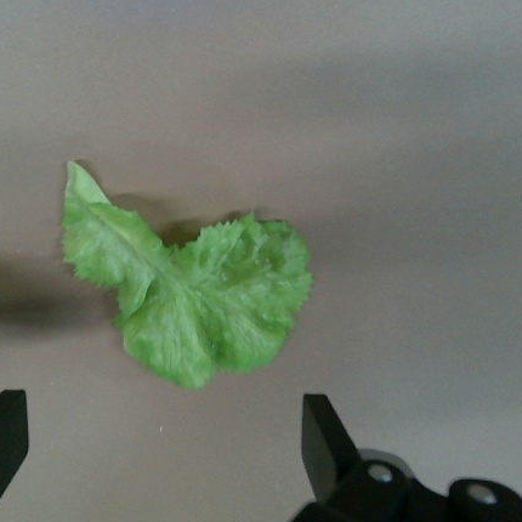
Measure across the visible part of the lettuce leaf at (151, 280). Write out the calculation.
Actual span ≈ 14.6 cm
Edges: (64, 256), (292, 320)
Span in the image = sqrt((292 - 64)^2 + (320 - 256)^2) = 237 px
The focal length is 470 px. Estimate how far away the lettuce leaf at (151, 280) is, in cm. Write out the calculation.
Depth = focal length * actual span / span in the image = 470 * 14.6 / 237 = 29.0 cm
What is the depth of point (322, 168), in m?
0.27
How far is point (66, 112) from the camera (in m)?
0.25
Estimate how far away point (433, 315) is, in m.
0.31
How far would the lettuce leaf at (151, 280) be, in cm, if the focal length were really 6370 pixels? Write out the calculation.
Depth = focal length * actual span / span in the image = 6370 * 14.6 / 237 = 392.4 cm
